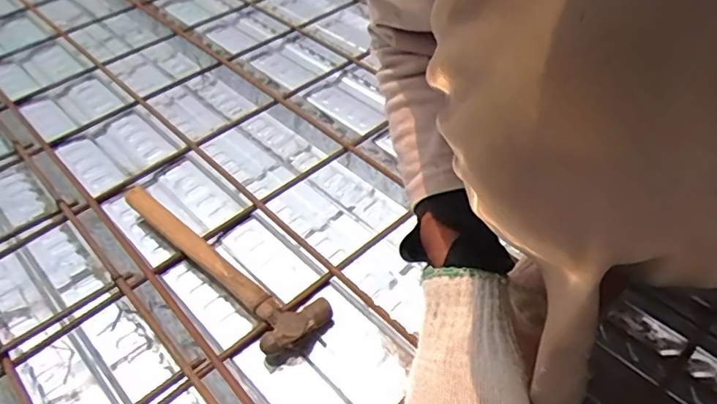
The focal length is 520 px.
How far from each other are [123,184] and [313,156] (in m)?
0.28

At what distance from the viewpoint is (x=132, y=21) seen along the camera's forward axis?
3.510 feet

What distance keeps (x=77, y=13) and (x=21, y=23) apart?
167 millimetres

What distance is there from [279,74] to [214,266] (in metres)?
0.42

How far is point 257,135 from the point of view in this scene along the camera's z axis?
84.5 centimetres

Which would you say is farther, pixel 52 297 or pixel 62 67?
pixel 62 67

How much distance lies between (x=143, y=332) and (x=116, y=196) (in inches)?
7.30

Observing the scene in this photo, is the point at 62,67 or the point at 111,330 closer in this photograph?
the point at 111,330

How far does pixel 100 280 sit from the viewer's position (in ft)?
2.19

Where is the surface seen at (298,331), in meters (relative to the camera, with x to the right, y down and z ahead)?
(-0.059, 0.127, 0.511)

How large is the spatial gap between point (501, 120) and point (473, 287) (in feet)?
0.62

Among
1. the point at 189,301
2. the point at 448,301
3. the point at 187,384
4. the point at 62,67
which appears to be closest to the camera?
the point at 448,301

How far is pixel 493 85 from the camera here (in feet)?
0.48

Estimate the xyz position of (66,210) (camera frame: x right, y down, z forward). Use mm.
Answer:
(-364, 11, 649)

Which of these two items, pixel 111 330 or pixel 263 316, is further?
pixel 111 330

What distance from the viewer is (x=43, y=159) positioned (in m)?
0.75

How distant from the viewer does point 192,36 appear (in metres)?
0.98

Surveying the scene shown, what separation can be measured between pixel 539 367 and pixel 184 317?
364mm

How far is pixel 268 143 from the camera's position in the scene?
0.83 metres

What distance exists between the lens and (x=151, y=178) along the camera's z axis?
0.70 metres

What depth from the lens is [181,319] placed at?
21.43 inches

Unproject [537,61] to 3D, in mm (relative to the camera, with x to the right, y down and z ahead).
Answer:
(45, -36, 131)

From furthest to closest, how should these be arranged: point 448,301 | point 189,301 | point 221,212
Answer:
point 221,212 > point 189,301 > point 448,301
